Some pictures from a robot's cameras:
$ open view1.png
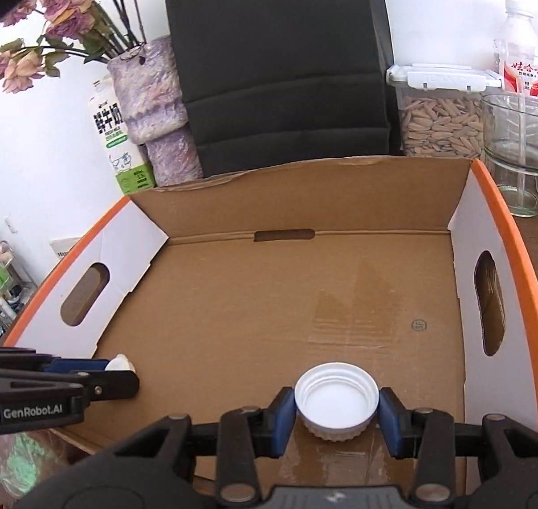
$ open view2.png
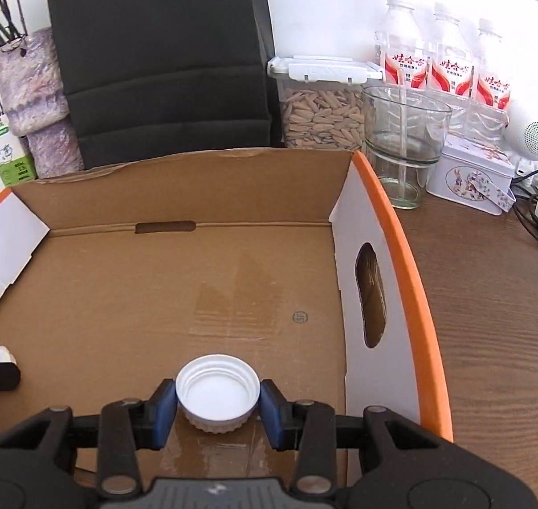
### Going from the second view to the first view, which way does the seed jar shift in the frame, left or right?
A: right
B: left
A

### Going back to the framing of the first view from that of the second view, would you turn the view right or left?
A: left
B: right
A

